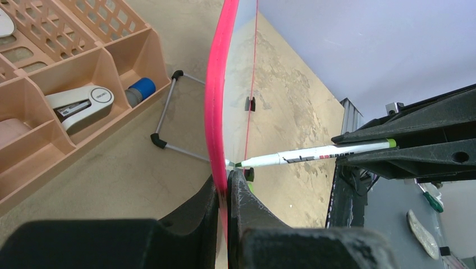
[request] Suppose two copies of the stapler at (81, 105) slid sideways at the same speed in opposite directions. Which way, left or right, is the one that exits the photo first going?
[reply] left
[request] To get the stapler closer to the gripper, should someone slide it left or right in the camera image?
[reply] right
